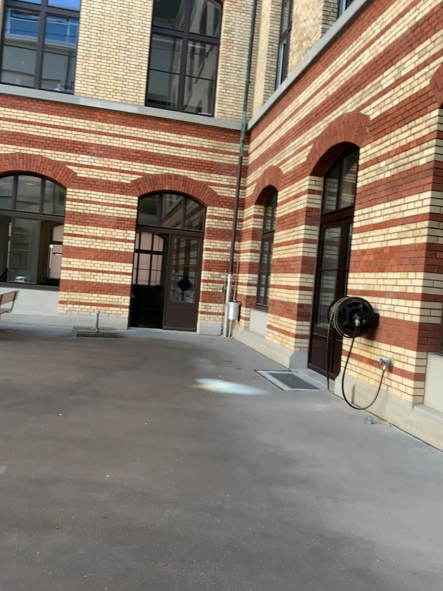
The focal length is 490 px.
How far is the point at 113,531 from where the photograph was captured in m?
2.60

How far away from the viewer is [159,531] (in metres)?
2.63

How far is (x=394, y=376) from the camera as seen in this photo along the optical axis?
4980mm

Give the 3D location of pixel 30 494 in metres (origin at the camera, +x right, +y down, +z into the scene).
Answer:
(-1.15, 1.20, 2.95)

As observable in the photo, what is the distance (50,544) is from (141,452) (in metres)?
1.33

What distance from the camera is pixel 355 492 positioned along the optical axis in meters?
3.27

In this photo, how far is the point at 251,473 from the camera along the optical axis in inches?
137

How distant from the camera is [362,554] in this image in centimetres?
252

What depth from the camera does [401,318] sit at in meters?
4.99

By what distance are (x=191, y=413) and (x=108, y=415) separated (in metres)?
0.80

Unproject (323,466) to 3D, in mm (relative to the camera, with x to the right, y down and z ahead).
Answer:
(751, 1288, 3676)

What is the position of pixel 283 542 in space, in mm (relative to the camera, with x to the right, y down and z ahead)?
(322, 1305, 2584)

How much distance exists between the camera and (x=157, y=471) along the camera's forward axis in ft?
11.2

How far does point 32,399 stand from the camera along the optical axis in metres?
4.94

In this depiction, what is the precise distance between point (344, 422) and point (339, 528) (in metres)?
2.06
